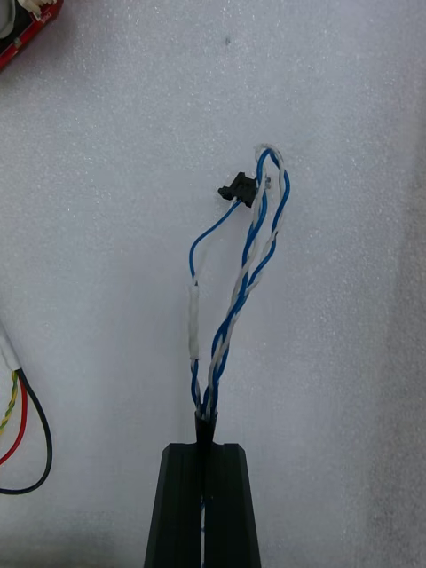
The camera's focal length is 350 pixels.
The distance between the lens and the small black connector @ (238, 188) is 12 cm.
The distance between the lens and pixel (180, 120) is 12 cm.
The distance between the lens and pixel (226, 138) is 12 cm.
